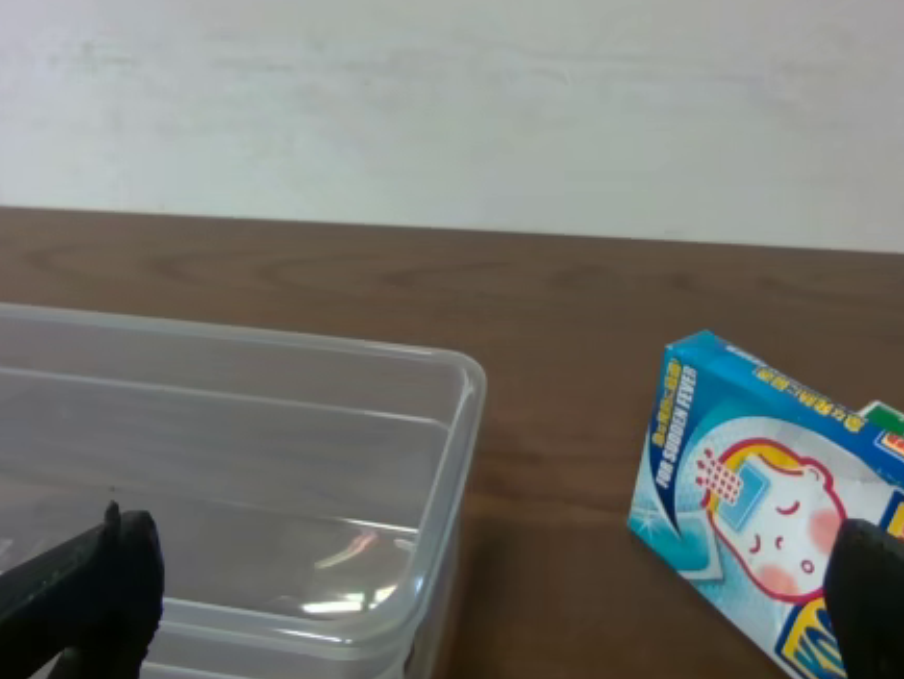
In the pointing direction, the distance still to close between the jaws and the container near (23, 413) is 19.7 cm.
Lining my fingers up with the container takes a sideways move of 22.2 cm left.
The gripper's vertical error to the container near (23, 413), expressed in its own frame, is 9.9 cm down.
